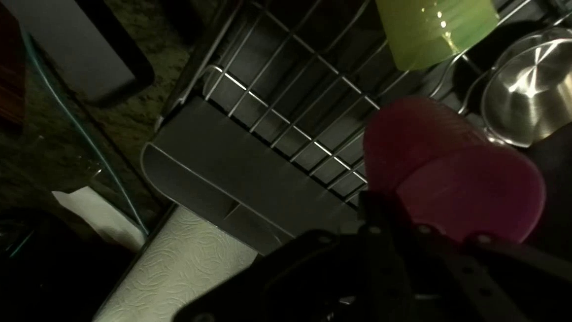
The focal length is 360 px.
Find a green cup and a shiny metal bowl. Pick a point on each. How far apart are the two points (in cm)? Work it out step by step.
Green cup: at (437, 34), depth: about 23.9 cm
Shiny metal bowl: at (549, 93), depth: about 29.0 cm
Gap across the image: about 11.1 cm
Depth gap = 29.0 - 23.9 = 5.1 cm
Total distance = sqrt(gap across the image^2 + depth gap^2) = sqrt(11.1^2 + 5.1^2) = 12.2 cm
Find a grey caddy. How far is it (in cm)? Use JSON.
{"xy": [249, 167], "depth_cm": 39.3}
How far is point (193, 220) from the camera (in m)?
0.512
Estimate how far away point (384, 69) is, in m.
0.349
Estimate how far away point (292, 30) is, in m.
0.338
